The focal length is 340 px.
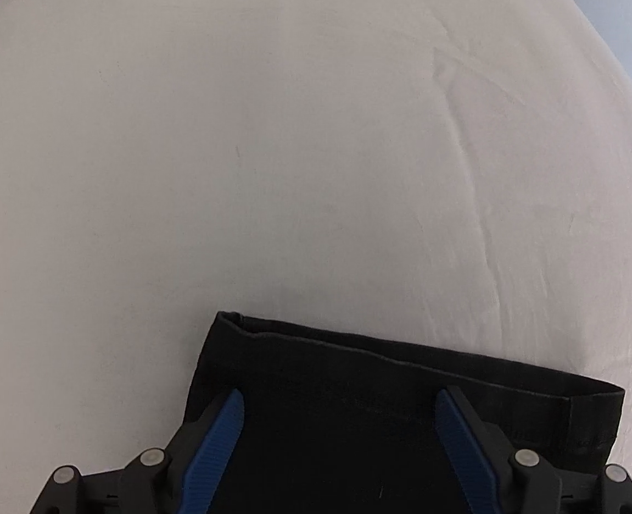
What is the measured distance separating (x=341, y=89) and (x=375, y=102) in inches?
0.79

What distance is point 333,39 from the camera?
0.18 m

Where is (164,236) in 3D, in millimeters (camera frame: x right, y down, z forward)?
(-76, -12, 156)

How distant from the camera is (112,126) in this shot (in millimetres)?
170

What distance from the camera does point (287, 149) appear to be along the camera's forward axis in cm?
16.1

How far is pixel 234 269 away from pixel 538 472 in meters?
0.14

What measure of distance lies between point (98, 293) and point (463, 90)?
23.4 centimetres

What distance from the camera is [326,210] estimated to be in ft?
0.51

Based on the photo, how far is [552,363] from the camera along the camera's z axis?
14.2cm

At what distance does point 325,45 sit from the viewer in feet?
0.58

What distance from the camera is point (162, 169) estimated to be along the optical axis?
0.534ft

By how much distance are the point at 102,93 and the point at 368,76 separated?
0.17m

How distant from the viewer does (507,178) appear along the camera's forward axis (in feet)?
0.52

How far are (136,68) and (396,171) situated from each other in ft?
0.61

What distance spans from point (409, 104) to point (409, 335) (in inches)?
4.83

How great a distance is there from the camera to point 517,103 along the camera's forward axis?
171 millimetres

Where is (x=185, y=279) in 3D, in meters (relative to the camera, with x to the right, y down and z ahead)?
(-0.062, 0.009, 0.151)

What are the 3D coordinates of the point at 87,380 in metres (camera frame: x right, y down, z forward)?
(-0.124, 0.061, 0.139)
